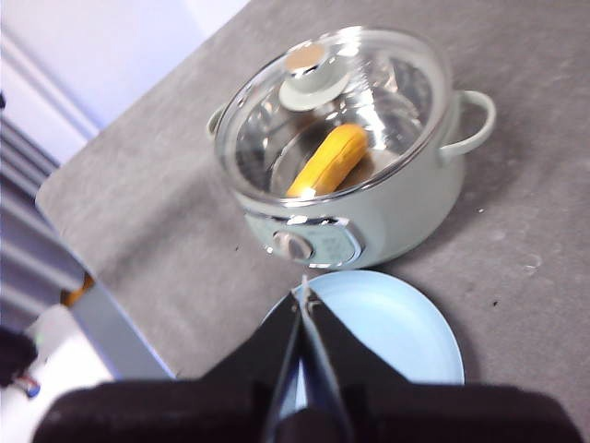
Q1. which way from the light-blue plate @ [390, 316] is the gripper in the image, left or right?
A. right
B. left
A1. B. left

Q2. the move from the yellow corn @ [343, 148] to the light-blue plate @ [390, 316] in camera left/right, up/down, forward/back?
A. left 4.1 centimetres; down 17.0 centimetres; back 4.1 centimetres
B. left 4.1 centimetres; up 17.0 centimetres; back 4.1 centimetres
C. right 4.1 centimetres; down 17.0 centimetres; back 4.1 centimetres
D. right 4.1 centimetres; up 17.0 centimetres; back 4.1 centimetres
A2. C. right 4.1 centimetres; down 17.0 centimetres; back 4.1 centimetres

